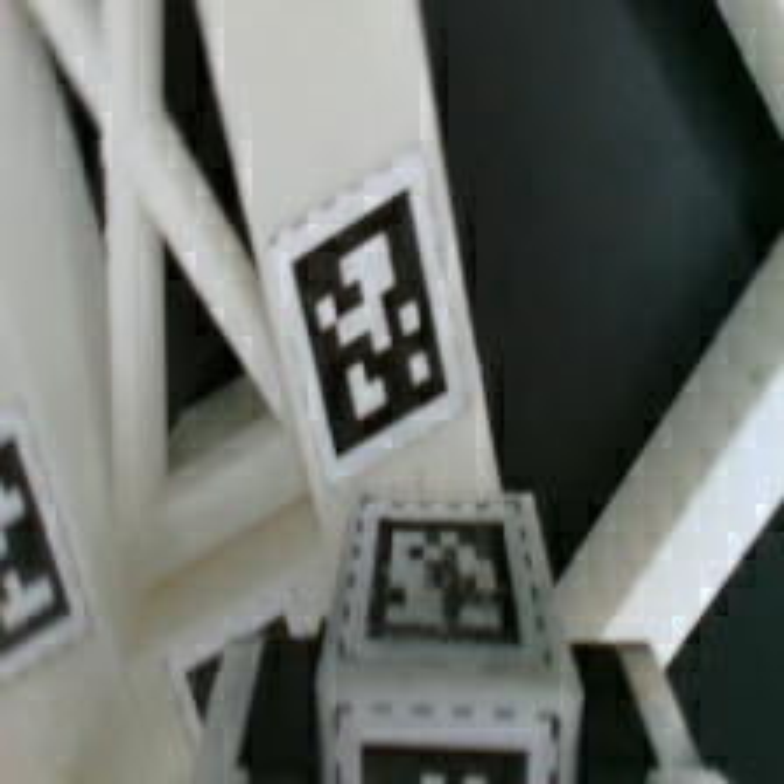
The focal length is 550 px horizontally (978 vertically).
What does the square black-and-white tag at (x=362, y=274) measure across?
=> 24 mm
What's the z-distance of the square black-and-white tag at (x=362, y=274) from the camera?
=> 86 mm
